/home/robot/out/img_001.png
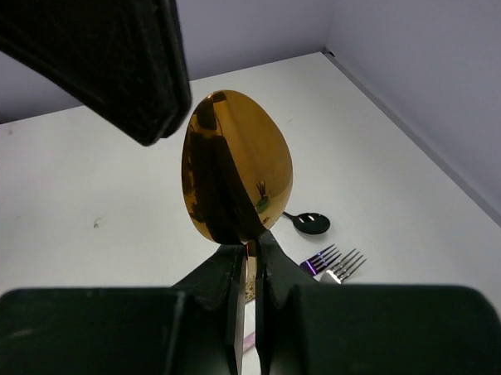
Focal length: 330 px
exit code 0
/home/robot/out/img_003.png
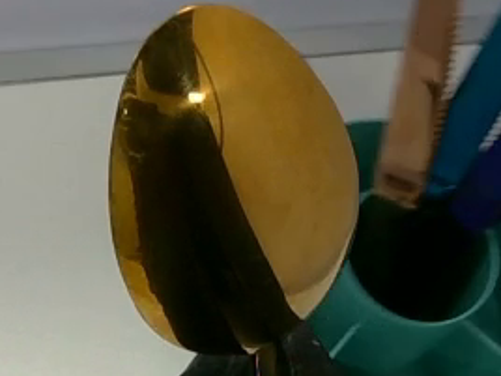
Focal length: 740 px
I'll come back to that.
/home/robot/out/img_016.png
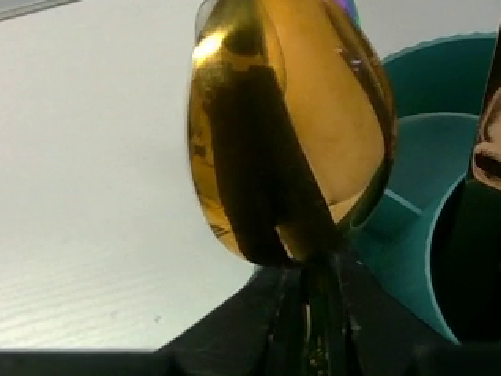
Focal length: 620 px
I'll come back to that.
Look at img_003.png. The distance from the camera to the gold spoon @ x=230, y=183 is 0.086 m.
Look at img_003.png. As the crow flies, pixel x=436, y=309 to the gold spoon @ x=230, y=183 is 0.229 m.
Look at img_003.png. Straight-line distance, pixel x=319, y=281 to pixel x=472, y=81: 0.182 m.
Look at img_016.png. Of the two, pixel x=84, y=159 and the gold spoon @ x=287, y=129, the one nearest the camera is the gold spoon @ x=287, y=129.
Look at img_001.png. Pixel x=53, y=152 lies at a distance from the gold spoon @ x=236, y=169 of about 0.568 m.
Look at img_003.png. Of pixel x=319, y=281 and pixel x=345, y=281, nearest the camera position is pixel x=319, y=281.
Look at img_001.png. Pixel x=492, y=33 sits 0.466 m from the camera.
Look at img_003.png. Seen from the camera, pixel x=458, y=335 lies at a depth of 0.299 m.
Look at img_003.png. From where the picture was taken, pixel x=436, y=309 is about 0.296 m away.
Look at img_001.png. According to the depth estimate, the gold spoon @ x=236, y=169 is 0.089 m from the camera.
